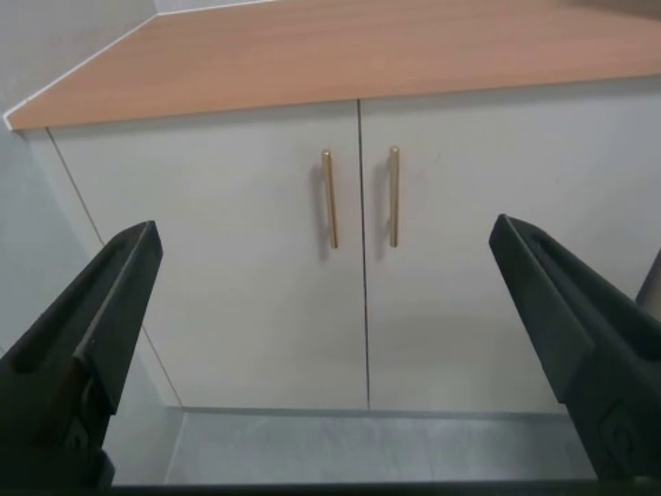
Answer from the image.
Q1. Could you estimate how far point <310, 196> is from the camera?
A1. About 61.3cm

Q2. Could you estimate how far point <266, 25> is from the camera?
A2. About 83.6cm

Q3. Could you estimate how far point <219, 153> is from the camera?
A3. About 57.1cm

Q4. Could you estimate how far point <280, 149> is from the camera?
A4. About 56.7cm

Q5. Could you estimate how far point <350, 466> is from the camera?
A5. About 95.5cm

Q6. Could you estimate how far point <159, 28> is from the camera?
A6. About 88.1cm

